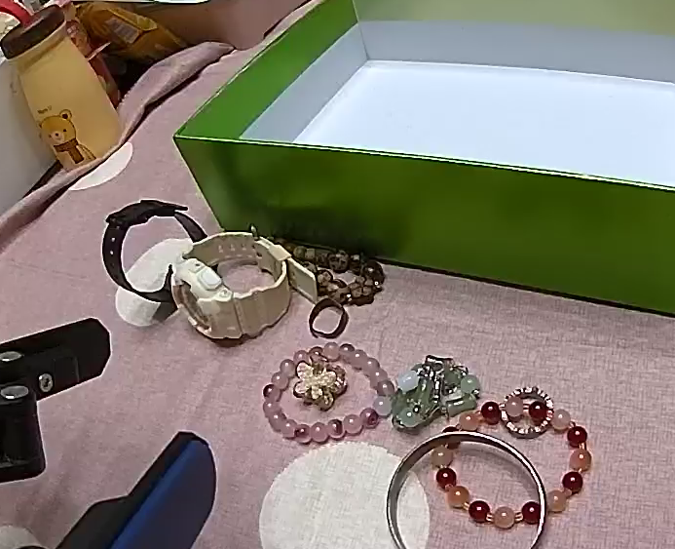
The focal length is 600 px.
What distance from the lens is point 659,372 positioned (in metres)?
0.224

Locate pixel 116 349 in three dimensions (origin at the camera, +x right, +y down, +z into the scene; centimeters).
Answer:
(-13.2, 4.3, 33.6)

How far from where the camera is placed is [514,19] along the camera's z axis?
0.379 m

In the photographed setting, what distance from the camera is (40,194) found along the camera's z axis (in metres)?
0.470

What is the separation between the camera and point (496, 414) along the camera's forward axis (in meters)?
0.233

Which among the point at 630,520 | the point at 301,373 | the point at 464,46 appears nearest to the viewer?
the point at 630,520

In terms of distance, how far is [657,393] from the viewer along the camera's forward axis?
8.58 inches

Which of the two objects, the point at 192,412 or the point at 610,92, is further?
the point at 610,92

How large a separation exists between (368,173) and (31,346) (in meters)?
0.166

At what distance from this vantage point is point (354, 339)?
28.9 cm

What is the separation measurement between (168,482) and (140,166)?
414mm

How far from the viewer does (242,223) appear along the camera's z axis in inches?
14.07

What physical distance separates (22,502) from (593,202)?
32.1cm

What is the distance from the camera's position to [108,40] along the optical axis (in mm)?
558

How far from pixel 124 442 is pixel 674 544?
10.08 inches

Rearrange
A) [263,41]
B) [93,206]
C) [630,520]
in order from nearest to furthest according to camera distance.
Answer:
[630,520]
[93,206]
[263,41]

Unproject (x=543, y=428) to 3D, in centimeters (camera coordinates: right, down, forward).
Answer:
(8.0, 6.2, 22.3)

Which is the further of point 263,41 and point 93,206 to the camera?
point 263,41

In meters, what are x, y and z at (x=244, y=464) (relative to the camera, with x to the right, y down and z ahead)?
(-0.044, 0.084, 0.259)

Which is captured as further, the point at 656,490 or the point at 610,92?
the point at 610,92

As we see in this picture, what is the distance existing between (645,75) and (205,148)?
29.0cm

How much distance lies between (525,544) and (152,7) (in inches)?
22.16

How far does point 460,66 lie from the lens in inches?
16.89
